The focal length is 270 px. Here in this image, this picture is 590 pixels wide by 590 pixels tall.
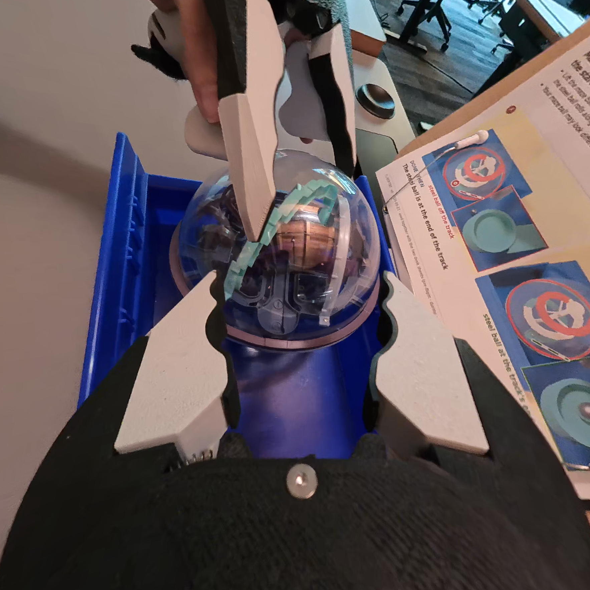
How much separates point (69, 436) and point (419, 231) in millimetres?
249

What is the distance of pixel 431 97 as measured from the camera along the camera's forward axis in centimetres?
230.5

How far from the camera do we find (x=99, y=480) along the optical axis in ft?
0.178

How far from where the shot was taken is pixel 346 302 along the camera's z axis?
176 millimetres

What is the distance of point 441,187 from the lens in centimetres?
23.5

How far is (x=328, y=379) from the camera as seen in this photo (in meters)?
0.279

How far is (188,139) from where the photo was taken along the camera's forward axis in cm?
15.2

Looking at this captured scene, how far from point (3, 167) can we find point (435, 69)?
350.3 cm

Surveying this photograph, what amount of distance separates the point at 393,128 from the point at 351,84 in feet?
1.354

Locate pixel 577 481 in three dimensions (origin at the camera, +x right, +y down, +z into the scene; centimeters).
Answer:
(16.0, 10.5, 14.8)

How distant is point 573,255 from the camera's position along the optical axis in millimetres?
170

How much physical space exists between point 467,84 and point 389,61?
3.298ft

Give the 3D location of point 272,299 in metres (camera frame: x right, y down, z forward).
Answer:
(-0.013, 0.003, 0.161)

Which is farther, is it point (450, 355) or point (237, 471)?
point (450, 355)

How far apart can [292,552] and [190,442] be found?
0.034 metres

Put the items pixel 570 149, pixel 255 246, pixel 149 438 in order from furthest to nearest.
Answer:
pixel 570 149 > pixel 255 246 > pixel 149 438

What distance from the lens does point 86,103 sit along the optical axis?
321mm

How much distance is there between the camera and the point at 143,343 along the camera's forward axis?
86 millimetres

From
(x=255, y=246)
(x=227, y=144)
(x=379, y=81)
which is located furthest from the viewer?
(x=379, y=81)

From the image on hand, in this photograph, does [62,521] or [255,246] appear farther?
[255,246]

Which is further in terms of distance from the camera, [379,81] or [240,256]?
[379,81]

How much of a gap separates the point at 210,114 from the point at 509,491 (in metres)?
0.170

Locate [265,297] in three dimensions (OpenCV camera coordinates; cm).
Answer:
(-1.7, 0.1, 16.1)
